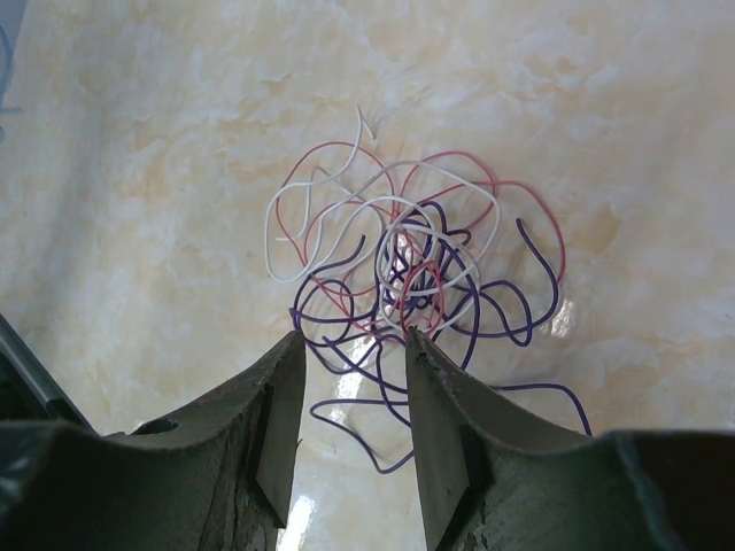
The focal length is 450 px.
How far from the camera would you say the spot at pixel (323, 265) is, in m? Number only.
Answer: 0.257
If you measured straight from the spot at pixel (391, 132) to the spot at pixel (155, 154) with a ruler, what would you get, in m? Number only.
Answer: 0.216
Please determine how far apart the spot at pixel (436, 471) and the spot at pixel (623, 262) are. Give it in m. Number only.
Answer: 0.132
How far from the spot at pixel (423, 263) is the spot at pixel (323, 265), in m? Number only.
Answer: 0.065
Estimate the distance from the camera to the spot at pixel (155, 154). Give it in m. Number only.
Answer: 0.356
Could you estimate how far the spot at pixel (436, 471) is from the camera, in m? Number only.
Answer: 0.088
